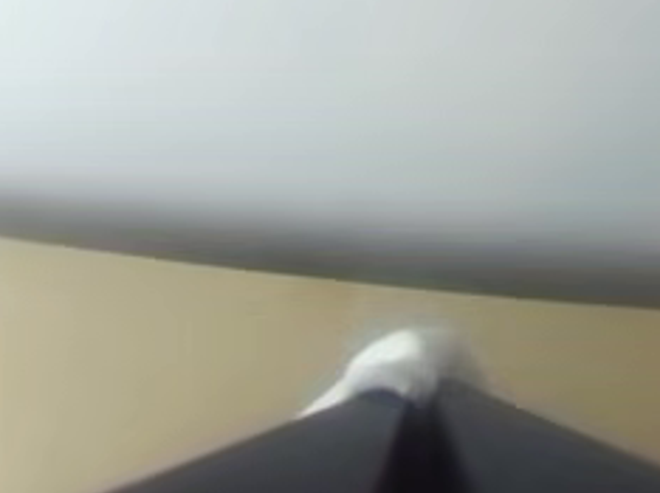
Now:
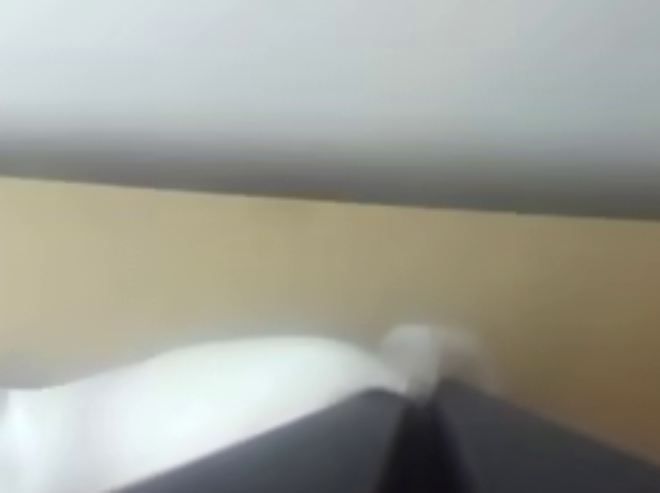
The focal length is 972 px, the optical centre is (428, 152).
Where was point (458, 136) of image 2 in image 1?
[487, 219]
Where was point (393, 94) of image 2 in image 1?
[425, 177]
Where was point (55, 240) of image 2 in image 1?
[89, 311]
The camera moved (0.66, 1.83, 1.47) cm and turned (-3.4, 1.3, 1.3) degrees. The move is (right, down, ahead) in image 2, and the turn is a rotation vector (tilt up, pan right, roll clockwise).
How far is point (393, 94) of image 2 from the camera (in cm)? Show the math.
Same point in image 1: (425, 177)
Lens distortion: small
Without the rotation = (425, 177) rotated by (3.4, -1.3, -1.3) degrees = (403, 120)
Disparity in y = 120 - 94 = 26 px
Pixels from centre = 120 - 152 = -32 px
Depth = (focal length × move down - pixels from centre × move ahead) / disparity = (972 × 1.83 - (-32) × 1.47) / 26 = (1778.76 - (-47.04)) / 26 = 1825.8 / 26 = 70.2 cm
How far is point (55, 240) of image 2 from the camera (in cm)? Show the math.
Same point in image 1: (89, 311)
Lens distortion: too large to triangulate
Depth by eye ≈ 65.1 cm
